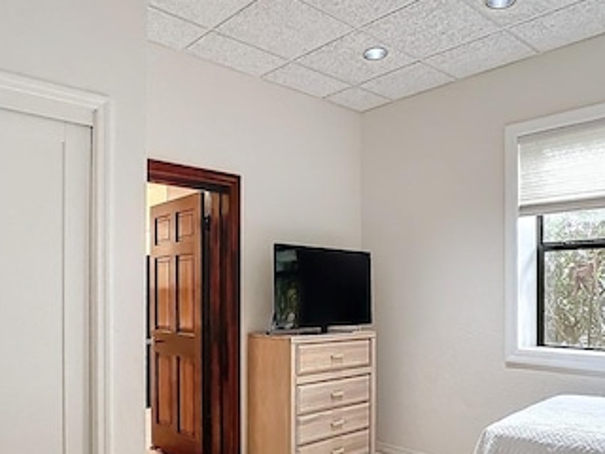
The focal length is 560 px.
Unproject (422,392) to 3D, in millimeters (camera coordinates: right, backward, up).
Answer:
(916, -4088, -1265)

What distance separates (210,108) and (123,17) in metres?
1.30

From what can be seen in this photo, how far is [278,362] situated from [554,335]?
185 cm

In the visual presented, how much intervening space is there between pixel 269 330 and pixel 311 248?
655 millimetres

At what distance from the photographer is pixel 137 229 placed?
2489 millimetres

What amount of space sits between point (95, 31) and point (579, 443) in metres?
2.64

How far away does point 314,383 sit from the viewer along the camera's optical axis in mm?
3650

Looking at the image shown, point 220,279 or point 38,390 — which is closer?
point 38,390

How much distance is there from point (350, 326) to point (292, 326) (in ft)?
2.22

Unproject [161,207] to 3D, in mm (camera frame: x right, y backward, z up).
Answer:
(-1094, -4574, 123)

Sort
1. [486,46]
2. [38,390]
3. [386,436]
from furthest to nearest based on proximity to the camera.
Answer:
[386,436] → [486,46] → [38,390]

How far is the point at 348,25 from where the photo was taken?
132 inches

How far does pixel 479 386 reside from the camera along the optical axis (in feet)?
12.2

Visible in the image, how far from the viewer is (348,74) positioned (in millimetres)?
4075

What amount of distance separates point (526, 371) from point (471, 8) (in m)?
2.19

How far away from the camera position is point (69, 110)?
7.88 feet

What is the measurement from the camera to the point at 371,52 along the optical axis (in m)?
3.70

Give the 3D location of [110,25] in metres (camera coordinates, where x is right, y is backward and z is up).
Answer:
(-0.79, -2.56, 0.81)

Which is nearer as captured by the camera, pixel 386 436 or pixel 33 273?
pixel 33 273

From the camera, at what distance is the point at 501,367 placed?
363cm

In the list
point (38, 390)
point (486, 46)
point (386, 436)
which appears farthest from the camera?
point (386, 436)

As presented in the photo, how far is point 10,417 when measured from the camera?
2.11 m

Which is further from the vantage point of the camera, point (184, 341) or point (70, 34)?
point (184, 341)
